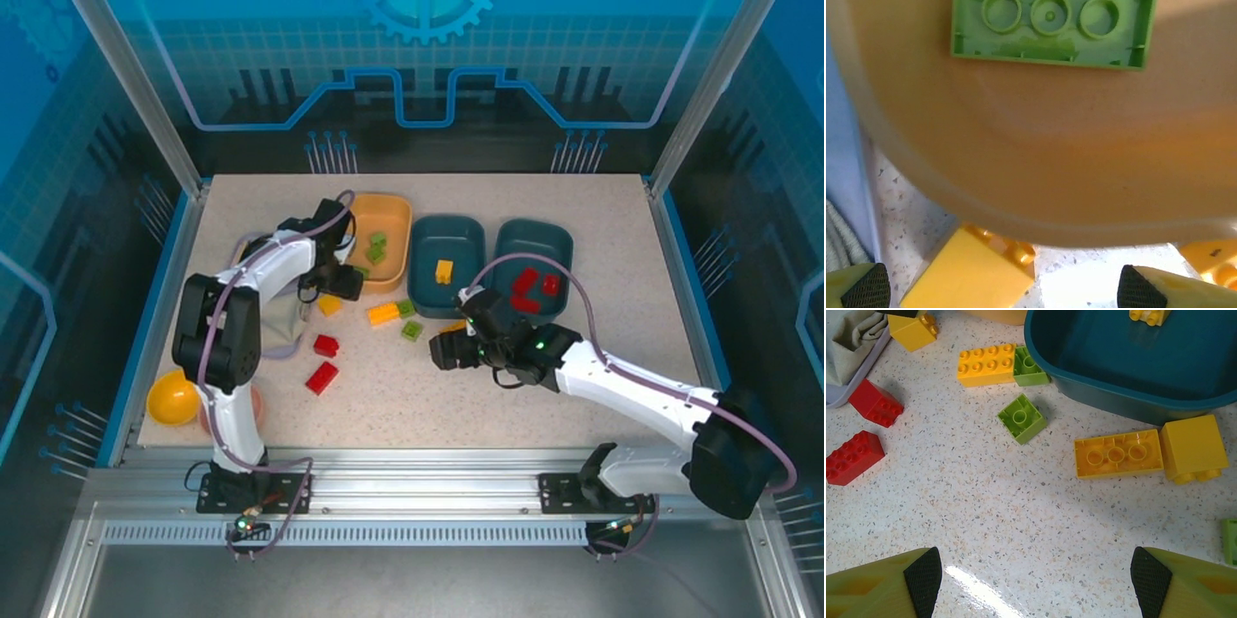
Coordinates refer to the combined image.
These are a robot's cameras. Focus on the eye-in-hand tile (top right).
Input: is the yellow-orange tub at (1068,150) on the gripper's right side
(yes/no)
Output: Yes
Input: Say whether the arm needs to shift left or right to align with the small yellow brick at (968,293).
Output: Left
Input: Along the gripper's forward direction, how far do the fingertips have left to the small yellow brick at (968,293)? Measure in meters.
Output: 0.014 meters
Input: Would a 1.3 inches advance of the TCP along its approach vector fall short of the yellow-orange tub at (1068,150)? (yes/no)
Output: Yes
